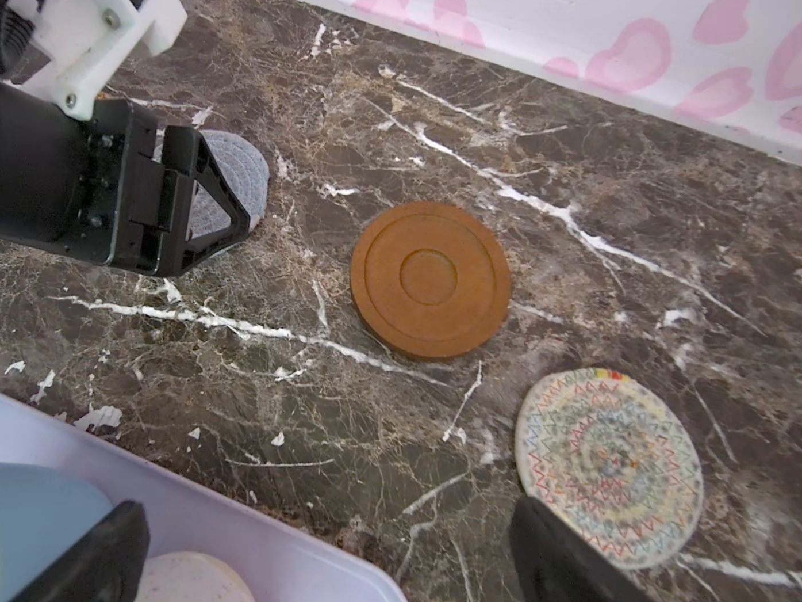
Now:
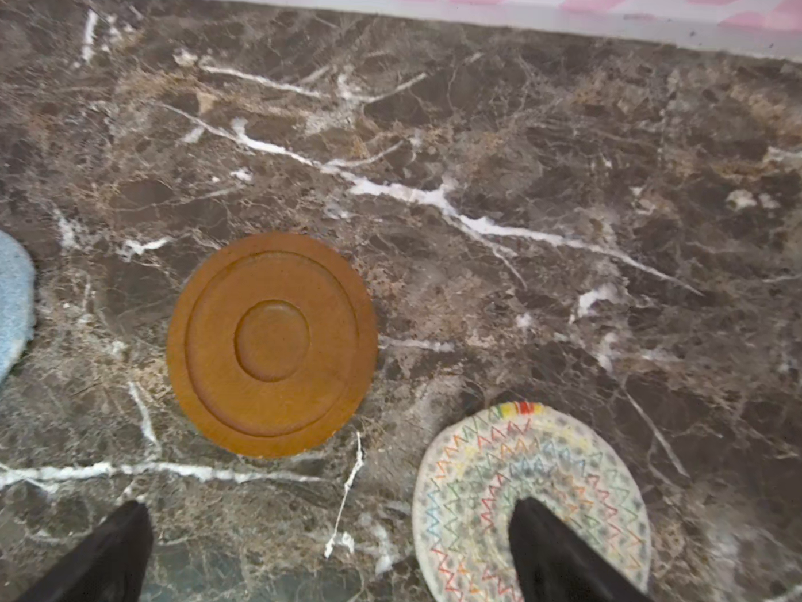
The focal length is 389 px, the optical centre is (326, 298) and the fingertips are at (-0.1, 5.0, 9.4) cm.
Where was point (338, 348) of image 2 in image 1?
[477, 295]
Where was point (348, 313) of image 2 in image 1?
[489, 273]
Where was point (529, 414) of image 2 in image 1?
[617, 380]
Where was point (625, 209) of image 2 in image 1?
[711, 259]
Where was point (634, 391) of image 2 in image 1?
[701, 390]
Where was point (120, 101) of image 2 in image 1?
[334, 89]
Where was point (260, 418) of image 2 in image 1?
[412, 326]
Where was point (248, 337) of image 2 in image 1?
[410, 270]
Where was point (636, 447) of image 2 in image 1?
[698, 430]
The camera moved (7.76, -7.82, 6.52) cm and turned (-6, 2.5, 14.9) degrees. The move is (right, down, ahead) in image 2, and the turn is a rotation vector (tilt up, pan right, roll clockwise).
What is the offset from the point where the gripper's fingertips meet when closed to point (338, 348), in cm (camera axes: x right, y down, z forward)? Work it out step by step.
Match in image 1: (477, 295)
Lens distortion: small
Without the rotation = (477, 295) rotated by (6, -2.5, -14.9) degrees = (448, 218)
Disparity in y = 218 - 348 = -130 px
Pixels from centre = 218 - 298 = -80 px
Depth = (focal length * move down - pixels from centre * move ahead) / disparity = (389 * (-7.82) - (-80) * 6.52) / (-130) = (-3041.98 - (-521.6)) / (-130) = -2520.38 / (-130) = 19.4 cm
Right of the camera ≈ 0.6 cm
Down from the camera ≈ 2.3 cm
Offset = (right, down, depth) - fingertips = (0.6, 2.3, 19.4) - (-0.1, 5.0, 9.4) = (0.7, -2.7, 10.0) cm
Would the fingertips close on that exact spot? no
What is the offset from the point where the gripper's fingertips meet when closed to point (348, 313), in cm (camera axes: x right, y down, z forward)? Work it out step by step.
Match in image 1: (489, 273)
Lens distortion: small
Without the rotation = (489, 273) rotated by (6, -2.5, -14.9) degrees = (455, 194)
Disparity in y = 194 - 313 = -119 px
Pixels from centre = 194 - 298 = -104 px
Depth = (focal length * move down - pixels from centre * move ahead) / disparity = (389 * (-7.82) - (-104) * 6.52) / (-119) = (-3041.98 - (-678.08)) / (-119) = -2363.9 / (-119) = 19.9 cm
Right of the camera = (x - centre x) * depth / focal length = (348 - 326) * 19.9 / 389 = 1.1 cm
Down from the camera = (y - centre y) * depth / focal length = (313 - 298) * 19.9 / 389 = 0.8 cm
Offset = (right, down, depth) - fingertips = (1.1, 0.8, 19.9) - (-0.1, 5.0, 9.4) = (1.2, -4.2, 10.5) cm
Would the fingertips close on that exact spot? no
